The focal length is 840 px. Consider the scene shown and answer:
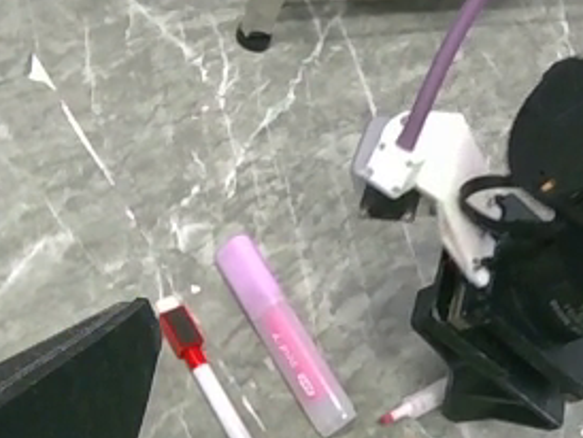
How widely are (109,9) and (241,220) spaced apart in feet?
0.560

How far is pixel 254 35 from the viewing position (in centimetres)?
57.6

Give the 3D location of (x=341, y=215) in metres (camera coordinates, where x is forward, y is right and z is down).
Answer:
(0.518, 0.032, -0.002)

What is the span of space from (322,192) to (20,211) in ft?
0.563

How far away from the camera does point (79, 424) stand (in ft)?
0.403

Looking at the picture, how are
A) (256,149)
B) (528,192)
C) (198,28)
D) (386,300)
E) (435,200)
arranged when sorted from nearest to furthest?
(528,192), (435,200), (386,300), (256,149), (198,28)

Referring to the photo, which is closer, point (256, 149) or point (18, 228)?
point (18, 228)

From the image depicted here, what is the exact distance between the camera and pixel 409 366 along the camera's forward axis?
1.546 ft

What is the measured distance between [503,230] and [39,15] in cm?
32.8

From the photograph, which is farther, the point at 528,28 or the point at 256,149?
the point at 528,28

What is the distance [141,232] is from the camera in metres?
0.470

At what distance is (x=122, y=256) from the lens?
459 mm

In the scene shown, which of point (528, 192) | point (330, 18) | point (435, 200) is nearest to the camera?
point (528, 192)

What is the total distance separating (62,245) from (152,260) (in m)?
0.045

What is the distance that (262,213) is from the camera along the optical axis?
501 millimetres

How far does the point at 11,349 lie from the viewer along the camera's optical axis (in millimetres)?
414

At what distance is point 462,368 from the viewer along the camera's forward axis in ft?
1.307

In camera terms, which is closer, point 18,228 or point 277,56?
point 18,228

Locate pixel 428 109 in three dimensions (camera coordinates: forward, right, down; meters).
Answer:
(0.354, 0.059, -0.047)

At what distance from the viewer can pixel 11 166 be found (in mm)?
470

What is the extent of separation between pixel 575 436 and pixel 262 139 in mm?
265

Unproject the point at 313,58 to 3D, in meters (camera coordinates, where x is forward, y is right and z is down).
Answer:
(0.589, 0.017, -0.112)
